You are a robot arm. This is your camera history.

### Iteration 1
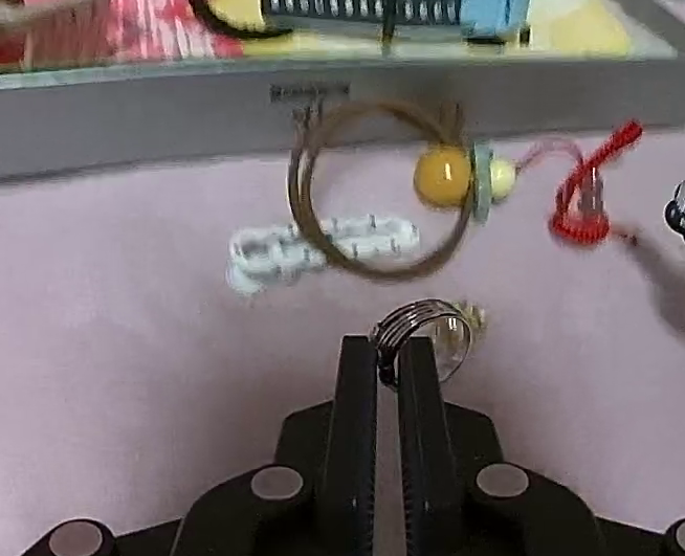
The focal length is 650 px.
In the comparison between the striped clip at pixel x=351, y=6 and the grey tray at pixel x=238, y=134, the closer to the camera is the grey tray.

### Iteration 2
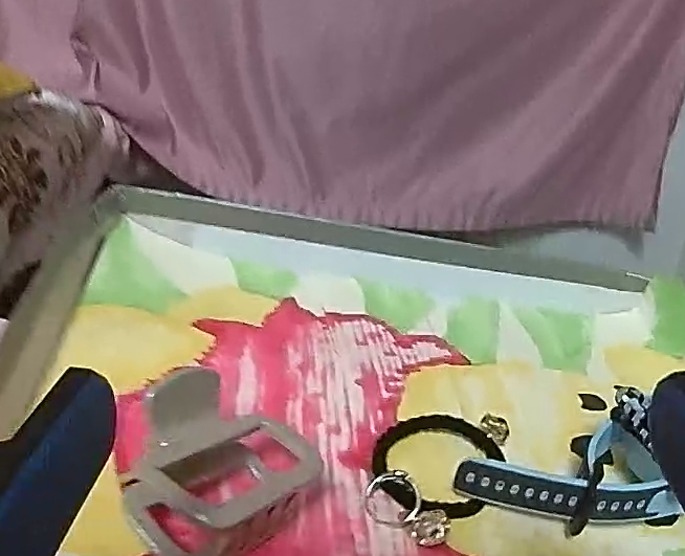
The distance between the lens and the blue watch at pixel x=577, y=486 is 8.6 inches.
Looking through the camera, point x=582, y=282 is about 15.7 inches away.
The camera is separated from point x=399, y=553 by 8.3 inches.

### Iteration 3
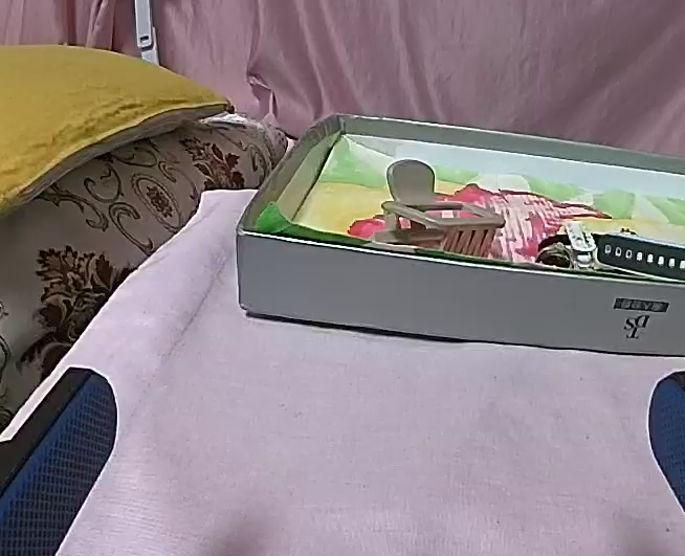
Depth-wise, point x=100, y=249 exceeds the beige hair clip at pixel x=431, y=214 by 12.3 inches.
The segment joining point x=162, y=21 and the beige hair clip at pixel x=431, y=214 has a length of 51.1 inches.
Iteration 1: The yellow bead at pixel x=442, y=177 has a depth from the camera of 7.3 inches.
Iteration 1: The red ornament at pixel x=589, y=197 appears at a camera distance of 8.1 inches.
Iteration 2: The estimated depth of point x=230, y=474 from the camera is 8.8 inches.
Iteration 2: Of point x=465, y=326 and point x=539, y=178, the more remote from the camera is point x=539, y=178.
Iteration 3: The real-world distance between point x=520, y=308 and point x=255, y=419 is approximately 4.3 inches.
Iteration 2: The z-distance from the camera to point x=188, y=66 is 47.6 inches.
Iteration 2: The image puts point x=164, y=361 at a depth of 10.8 inches.
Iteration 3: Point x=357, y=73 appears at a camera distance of 53.4 inches.
